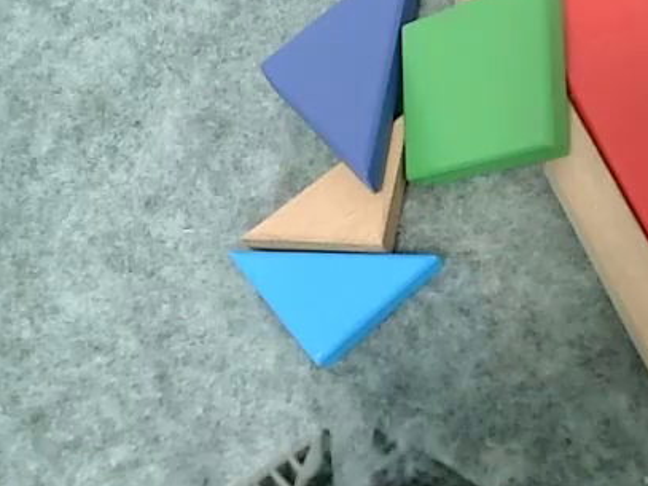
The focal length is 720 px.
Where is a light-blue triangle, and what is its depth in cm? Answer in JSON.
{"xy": [330, 297], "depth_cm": 15.7}
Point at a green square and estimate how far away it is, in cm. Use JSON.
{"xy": [486, 104], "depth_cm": 15.1}
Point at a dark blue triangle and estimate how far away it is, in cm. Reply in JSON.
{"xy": [336, 72], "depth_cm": 16.7}
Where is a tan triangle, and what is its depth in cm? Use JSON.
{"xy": [336, 215], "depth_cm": 16.1}
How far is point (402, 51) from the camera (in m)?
0.167
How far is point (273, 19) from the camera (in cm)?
18.9
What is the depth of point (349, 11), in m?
0.172
